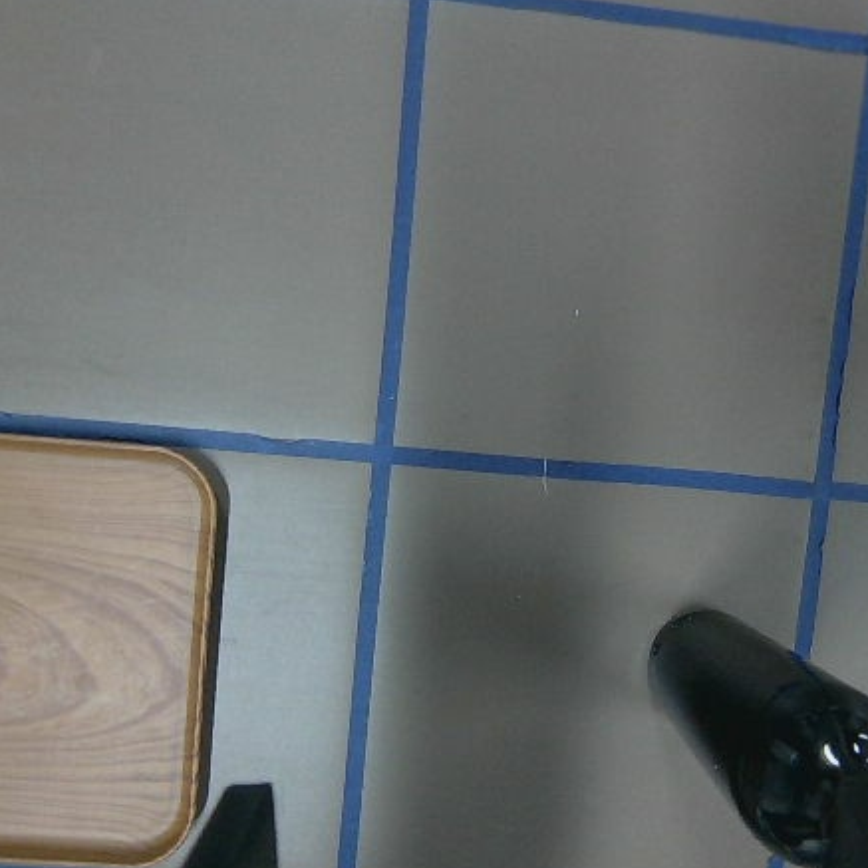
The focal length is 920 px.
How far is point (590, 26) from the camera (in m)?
0.480
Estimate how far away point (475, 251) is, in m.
0.484
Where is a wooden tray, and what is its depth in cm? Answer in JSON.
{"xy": [24, 578], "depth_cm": 47.6}
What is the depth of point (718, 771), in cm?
38.3
